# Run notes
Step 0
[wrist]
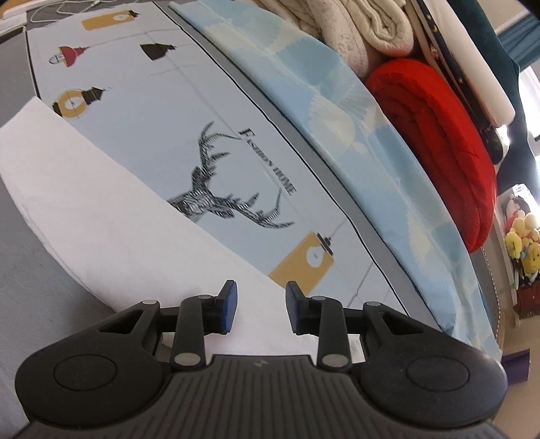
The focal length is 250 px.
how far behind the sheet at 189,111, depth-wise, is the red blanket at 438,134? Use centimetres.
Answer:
11.0 centimetres
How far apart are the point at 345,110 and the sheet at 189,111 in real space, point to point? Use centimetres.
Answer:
34.4 centimetres
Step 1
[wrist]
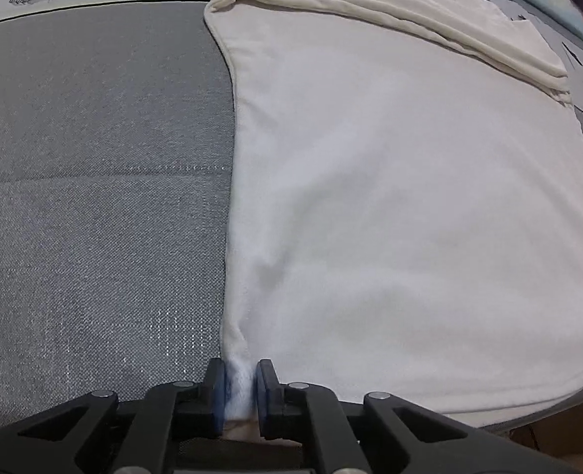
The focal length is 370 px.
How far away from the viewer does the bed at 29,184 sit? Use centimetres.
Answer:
17.6 centimetres
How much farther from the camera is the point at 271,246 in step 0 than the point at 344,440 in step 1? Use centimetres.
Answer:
25.9 centimetres
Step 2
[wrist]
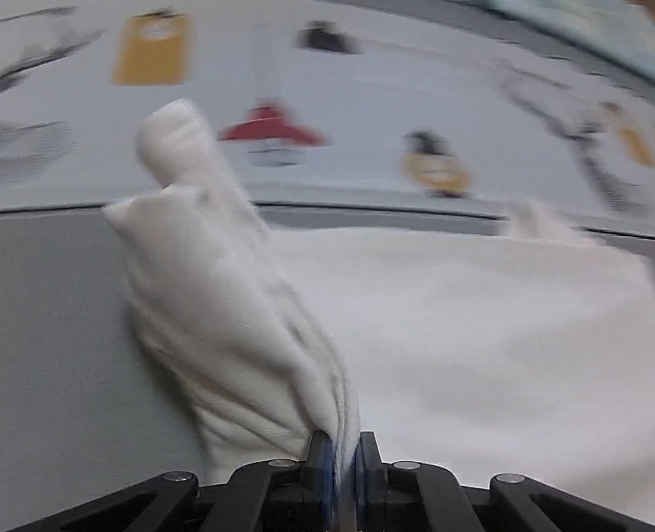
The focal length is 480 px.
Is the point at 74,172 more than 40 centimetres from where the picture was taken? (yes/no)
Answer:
No
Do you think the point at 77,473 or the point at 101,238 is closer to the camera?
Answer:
The point at 77,473
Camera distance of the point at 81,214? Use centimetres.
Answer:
28.1 centimetres
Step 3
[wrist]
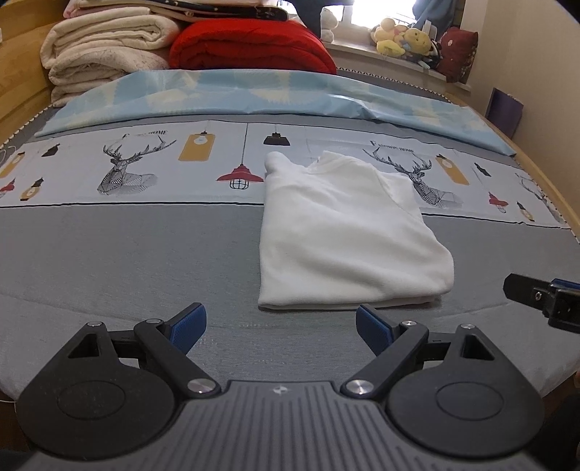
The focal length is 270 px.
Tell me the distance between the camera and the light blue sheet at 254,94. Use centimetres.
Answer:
69.5 centimetres
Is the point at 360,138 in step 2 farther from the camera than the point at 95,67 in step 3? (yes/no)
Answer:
No
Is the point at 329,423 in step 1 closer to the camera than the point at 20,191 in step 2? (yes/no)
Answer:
Yes
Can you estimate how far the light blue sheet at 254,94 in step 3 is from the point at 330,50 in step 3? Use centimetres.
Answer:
77.4 centimetres
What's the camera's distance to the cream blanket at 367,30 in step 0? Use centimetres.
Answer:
44.4 centimetres
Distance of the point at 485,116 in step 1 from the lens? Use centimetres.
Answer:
30.3 centimetres
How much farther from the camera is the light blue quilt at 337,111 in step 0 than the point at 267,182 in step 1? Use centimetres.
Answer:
26.2 centimetres
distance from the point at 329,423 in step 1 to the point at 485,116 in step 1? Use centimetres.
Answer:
32.5 centimetres
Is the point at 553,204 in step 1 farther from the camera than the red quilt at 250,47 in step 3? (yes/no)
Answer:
No
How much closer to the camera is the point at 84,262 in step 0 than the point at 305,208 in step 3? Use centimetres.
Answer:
13.2 centimetres
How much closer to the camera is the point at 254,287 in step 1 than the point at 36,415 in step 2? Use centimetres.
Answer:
3.4 centimetres
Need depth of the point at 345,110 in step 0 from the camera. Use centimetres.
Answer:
49.6 centimetres
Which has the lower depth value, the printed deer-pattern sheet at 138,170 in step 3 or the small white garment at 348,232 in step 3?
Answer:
The small white garment
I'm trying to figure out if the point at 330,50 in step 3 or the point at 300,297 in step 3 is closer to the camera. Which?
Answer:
The point at 300,297 in step 3
